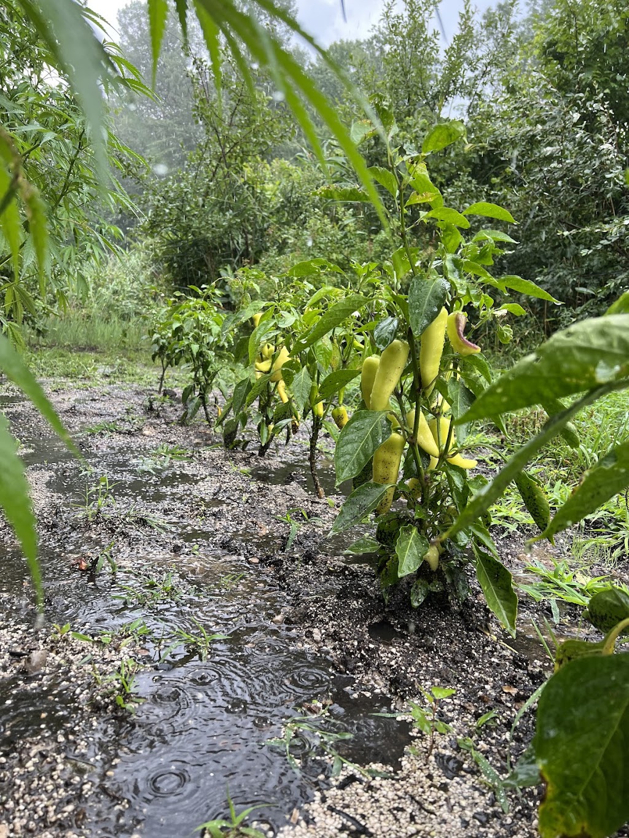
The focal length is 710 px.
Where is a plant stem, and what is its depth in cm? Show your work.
Position in the image: (314, 455)
Edges: (314, 413), (318, 497)
Size in pixels = √((318 - 314)² + (497 - 413)²) = 84 px
Actual size ≈ 15.3 cm
Depth = focal length × actual size / size in pixels = 710 × 15.3 / 84 = 129.3 cm
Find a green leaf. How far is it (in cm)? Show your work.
Position in the image: (520, 460)
Edges: (443, 537), (612, 385)
Size in pixels = √((612 - 443)² + (537 - 385)²) = 227 px
Actual size ≈ 12.6 cm
Depth = focal length × actual size / size in pixels = 710 × 12.6 / 227 = 39.4 cm
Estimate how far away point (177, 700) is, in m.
0.736
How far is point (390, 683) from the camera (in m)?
0.769
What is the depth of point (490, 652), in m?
0.832
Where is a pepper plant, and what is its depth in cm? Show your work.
Position in the image: (431, 385)
Edges: (418, 603), (440, 125)
Size in pixels = √((440 - 418)² + (603 - 125)²) = 479 px
Actual size ≈ 56.2 cm
Depth = focal length × actual size / size in pixels = 710 × 56.2 / 479 = 83.3 cm
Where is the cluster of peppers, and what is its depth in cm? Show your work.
Position in the image: (416, 424)
Edges: (386, 511), (443, 309)
Size in pixels = √((443 - 386)² + (511 - 309)²) = 210 px
Actual size ≈ 25.2 cm
Depth = focal length × actual size / size in pixels = 710 × 25.2 / 210 = 85.2 cm
